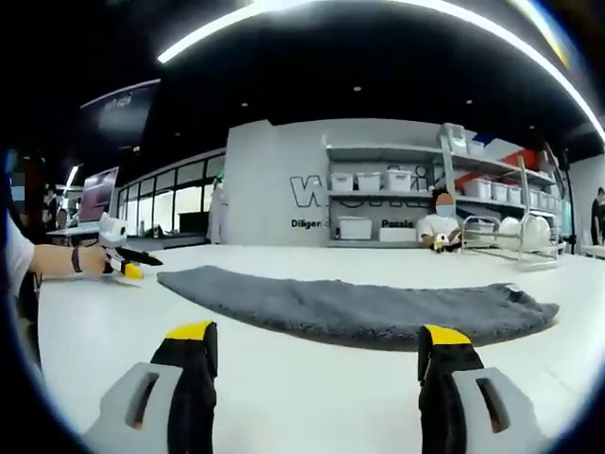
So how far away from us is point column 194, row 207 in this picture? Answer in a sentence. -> That's 3.76m.
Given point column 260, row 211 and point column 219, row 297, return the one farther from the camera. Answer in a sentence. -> Point column 260, row 211 is further.
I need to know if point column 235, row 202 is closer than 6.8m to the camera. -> yes
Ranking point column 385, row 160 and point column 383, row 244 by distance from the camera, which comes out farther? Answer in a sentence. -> Point column 385, row 160 lies farther out.
